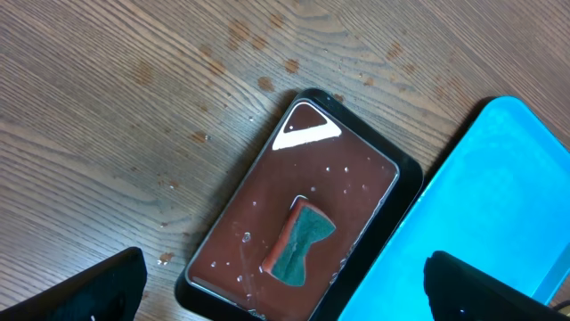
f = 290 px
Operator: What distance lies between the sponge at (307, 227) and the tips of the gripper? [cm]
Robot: From the end effector fingertips to the sponge at (307, 227) it is 25.7 cm.
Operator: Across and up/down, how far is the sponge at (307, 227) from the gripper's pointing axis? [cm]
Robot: To line the gripper up with the sponge at (307, 227) in its own frame, it should move 2.6 cm to the right and 15.2 cm down.
